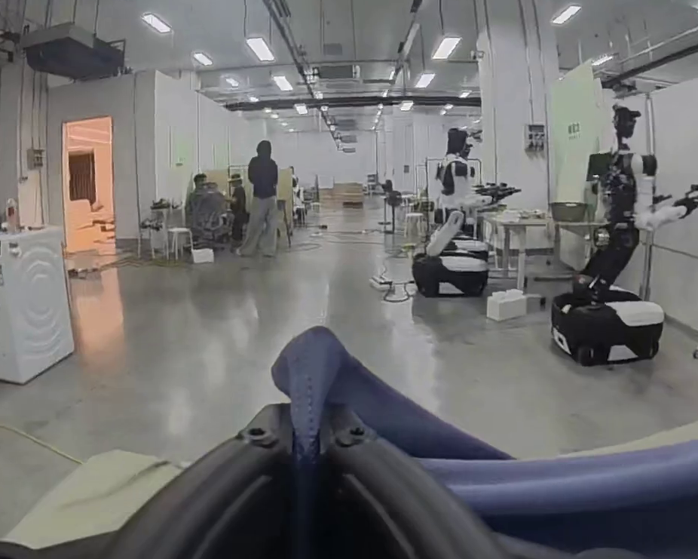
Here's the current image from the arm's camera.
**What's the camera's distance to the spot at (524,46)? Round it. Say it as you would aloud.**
five hundred thirty-four centimetres

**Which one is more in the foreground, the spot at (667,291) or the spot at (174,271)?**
the spot at (667,291)

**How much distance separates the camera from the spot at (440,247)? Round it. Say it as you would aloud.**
four hundred three centimetres

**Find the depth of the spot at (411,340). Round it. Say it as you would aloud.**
three hundred one centimetres

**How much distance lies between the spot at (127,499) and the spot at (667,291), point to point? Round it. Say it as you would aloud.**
three hundred sixty-five centimetres

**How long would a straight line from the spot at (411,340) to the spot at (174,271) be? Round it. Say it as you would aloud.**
three hundred fifty centimetres

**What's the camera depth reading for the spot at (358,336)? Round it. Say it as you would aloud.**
three hundred fifteen centimetres

